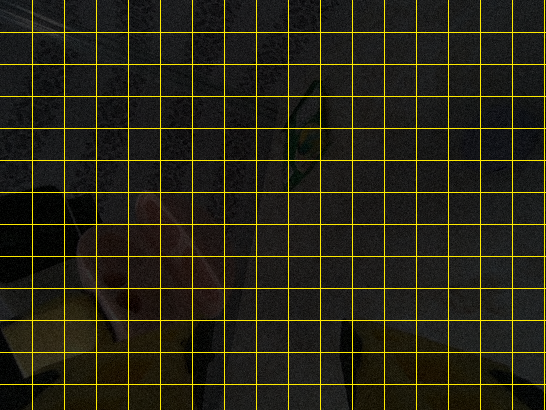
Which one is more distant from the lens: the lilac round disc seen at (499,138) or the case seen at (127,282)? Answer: The lilac round disc.
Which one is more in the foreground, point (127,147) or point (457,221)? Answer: Point (457,221).
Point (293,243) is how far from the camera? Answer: Around 21.0 inches.
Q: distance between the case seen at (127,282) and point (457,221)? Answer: Around 9.9 inches.
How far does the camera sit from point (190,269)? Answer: Around 4.3 inches.
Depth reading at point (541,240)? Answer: Around 8.1 inches.
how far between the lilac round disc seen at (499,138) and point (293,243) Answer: Around 13.5 inches.
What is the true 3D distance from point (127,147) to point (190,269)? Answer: Around 26.6 inches.
